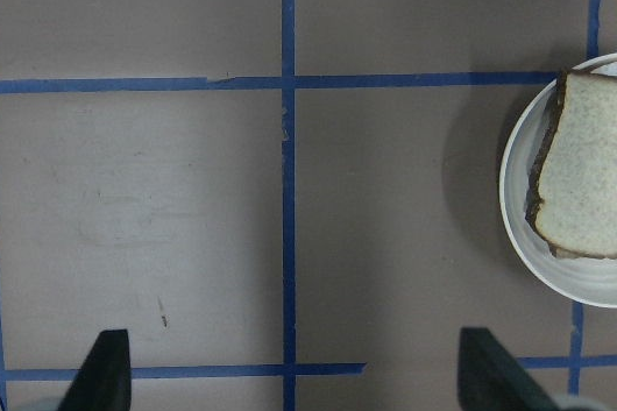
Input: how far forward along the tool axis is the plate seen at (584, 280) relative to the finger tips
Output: Something like 0.271 metres.
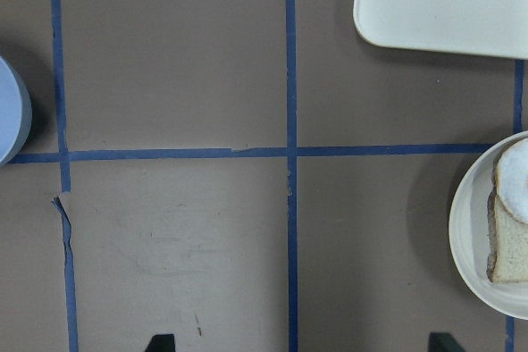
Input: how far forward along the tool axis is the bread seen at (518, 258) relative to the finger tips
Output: Something like 0.268 metres.
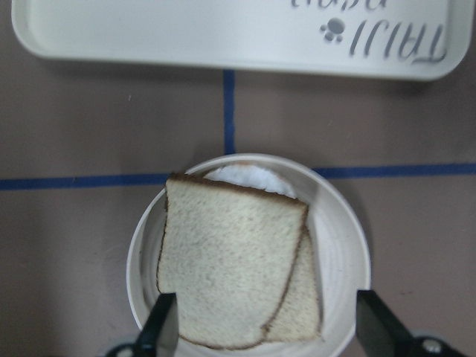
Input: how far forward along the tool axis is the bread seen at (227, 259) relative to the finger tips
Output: Something like 0.102 metres.
